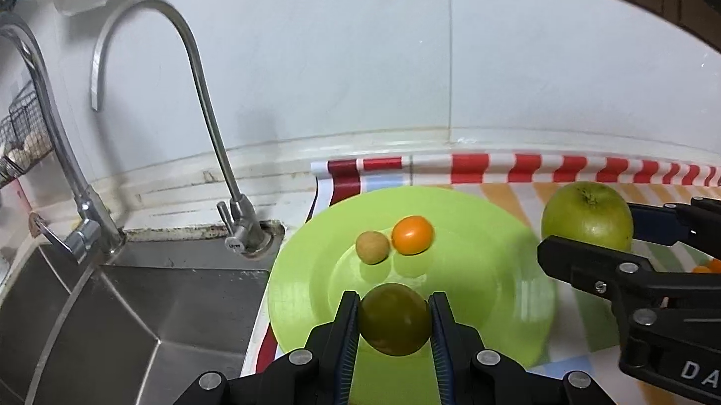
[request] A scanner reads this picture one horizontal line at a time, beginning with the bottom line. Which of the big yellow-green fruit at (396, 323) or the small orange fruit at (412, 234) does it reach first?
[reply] the big yellow-green fruit
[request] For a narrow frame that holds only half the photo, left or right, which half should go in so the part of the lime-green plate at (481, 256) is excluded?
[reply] left
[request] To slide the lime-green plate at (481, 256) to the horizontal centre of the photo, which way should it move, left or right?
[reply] left
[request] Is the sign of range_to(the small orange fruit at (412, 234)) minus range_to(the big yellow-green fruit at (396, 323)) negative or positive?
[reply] positive
